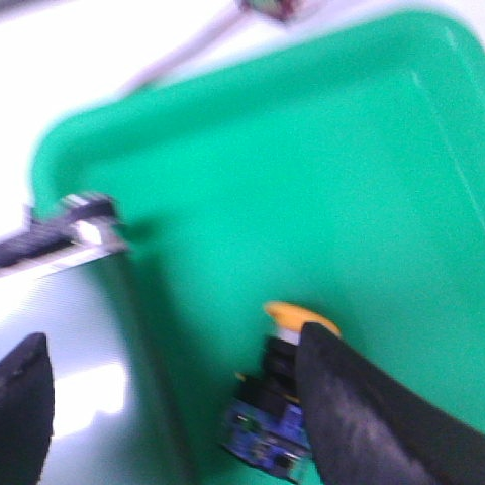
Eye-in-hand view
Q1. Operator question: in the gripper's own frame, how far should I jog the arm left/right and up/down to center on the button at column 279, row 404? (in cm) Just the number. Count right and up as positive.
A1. +5.0, -9.1

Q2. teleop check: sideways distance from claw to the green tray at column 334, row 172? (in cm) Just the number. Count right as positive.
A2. +9.9

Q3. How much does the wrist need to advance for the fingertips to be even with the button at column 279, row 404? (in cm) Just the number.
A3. 9.6

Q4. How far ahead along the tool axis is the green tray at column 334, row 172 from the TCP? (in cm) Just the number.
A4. 19.7

